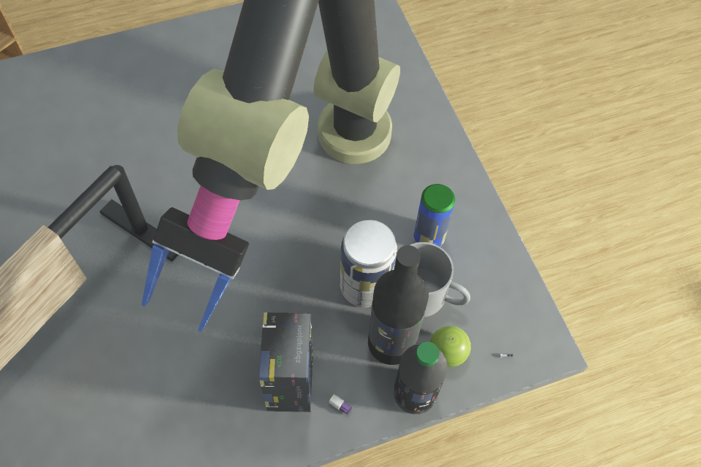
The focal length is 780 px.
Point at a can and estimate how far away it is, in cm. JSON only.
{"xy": [434, 214], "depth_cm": 121.5}
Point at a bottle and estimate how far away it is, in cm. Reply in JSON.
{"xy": [420, 378], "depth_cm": 106.8}
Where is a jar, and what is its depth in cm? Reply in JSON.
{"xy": [365, 260], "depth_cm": 113.9}
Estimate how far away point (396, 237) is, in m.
1.333
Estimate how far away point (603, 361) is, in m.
2.221
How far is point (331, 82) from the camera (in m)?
1.265
